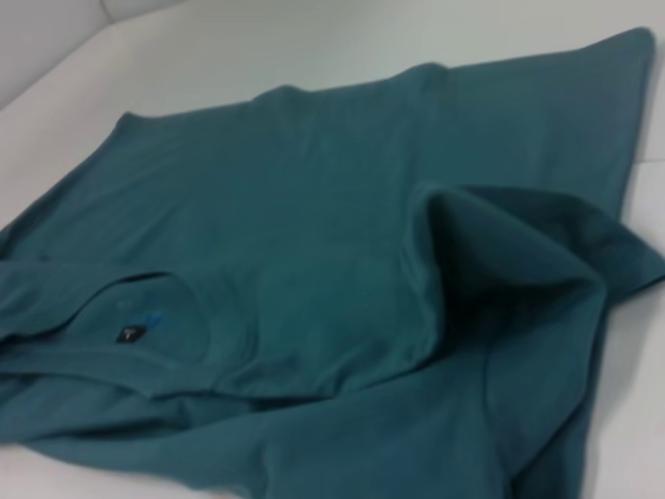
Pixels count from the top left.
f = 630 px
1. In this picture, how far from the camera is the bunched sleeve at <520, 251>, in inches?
10.6 inches
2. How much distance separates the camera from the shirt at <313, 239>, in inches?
16.1 inches
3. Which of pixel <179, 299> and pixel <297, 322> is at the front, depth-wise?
Pixel <297, 322>
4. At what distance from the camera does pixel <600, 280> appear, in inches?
10.8 inches
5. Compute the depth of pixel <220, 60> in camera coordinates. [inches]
30.6 inches
